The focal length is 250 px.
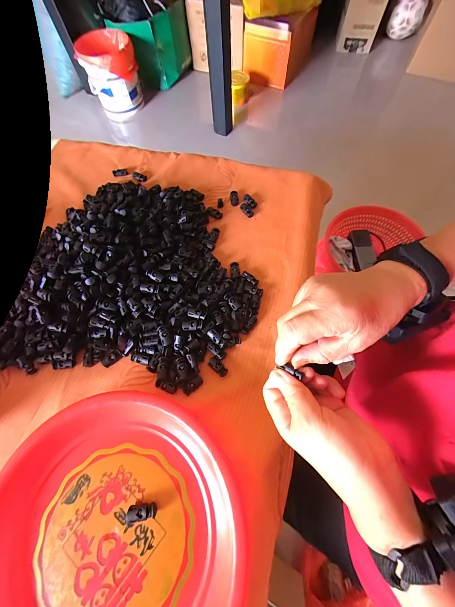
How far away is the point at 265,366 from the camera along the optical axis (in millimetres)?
328

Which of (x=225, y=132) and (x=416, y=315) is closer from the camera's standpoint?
(x=416, y=315)

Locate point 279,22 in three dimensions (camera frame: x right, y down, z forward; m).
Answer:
(0.248, -1.340, 1.203)

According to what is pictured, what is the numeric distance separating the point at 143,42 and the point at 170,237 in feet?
4.752

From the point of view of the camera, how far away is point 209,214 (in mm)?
432

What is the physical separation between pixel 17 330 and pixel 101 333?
0.113 m

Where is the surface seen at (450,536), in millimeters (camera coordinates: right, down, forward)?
(149, 155, 168)

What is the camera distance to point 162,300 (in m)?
0.346

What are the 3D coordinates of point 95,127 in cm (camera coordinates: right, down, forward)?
(-81.6, -108.7, 155.7)

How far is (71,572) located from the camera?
24.1 cm

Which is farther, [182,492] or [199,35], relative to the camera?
[199,35]

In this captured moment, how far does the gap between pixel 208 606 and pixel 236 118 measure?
182.9 cm

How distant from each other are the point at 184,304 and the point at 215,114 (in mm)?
1219

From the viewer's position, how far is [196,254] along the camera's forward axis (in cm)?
38.9

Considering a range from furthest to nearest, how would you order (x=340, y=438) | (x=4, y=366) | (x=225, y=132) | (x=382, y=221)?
(x=225, y=132) > (x=382, y=221) > (x=4, y=366) > (x=340, y=438)

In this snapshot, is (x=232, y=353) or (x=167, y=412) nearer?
(x=167, y=412)

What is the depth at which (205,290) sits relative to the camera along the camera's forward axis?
0.359m

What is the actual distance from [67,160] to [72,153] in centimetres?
2.3

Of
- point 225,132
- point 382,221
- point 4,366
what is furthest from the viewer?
point 225,132

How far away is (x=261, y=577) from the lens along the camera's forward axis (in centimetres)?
24.8

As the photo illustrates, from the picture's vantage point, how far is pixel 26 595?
23.5cm

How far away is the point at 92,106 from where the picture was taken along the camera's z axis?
1454mm

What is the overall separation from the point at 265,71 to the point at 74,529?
78.26 inches
